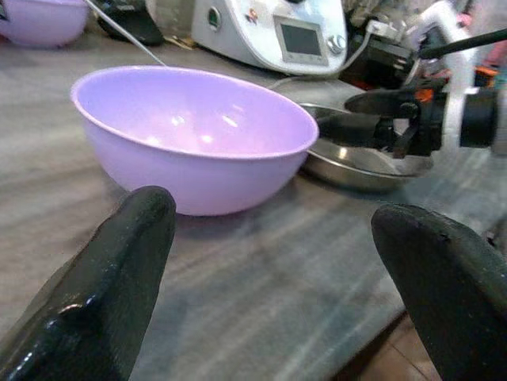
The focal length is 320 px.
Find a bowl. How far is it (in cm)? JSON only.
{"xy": [217, 139], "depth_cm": 26.0}
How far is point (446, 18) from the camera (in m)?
0.26
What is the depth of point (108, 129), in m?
0.15
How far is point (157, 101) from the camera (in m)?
0.24
